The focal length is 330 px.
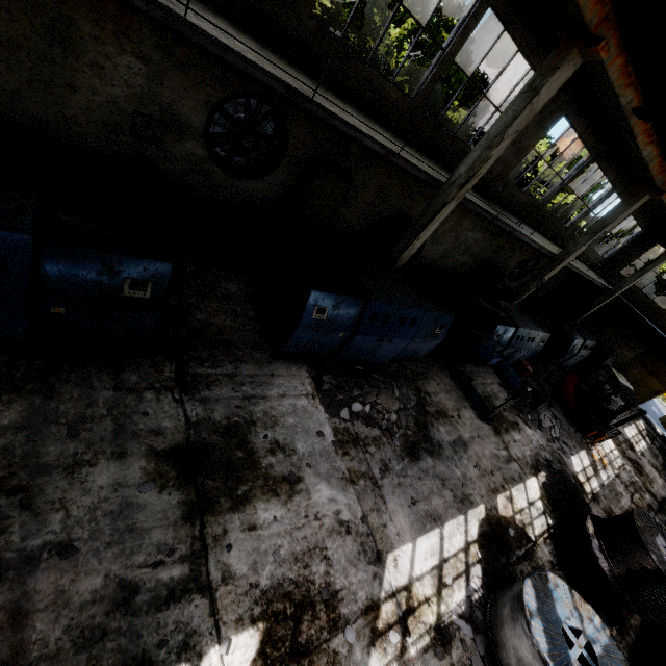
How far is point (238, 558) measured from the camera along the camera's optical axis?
448 centimetres

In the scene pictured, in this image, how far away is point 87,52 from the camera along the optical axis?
6535 millimetres

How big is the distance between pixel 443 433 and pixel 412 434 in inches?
48.3

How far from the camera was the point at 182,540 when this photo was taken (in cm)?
427

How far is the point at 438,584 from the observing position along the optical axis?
5.86 metres

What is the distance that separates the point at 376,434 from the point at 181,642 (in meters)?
4.68

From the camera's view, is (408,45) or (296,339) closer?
(296,339)

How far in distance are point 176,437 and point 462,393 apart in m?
8.59

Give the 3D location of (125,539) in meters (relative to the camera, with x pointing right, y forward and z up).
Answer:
(-2.48, 3.97, -2.47)

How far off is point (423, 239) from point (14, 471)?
9.90 m

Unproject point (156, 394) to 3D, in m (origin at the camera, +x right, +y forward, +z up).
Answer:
(-2.80, 5.28, -0.98)

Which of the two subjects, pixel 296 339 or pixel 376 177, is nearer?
pixel 296 339

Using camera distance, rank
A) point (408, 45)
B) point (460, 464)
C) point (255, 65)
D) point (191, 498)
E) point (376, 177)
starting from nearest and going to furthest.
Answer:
point (191, 498), point (255, 65), point (460, 464), point (376, 177), point (408, 45)

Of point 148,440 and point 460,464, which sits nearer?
point 148,440

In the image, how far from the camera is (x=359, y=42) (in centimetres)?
1791

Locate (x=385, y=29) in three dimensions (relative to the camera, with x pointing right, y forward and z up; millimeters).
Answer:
(1275, 8078, 7359)

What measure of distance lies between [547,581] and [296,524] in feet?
15.9

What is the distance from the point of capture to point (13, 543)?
11.4 ft

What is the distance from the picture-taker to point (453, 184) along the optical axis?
29.3ft

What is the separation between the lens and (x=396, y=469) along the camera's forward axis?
23.1 feet

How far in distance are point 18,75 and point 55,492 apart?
7841mm

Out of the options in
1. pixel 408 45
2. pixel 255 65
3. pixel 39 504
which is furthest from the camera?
pixel 408 45

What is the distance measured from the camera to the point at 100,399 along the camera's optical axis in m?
4.80
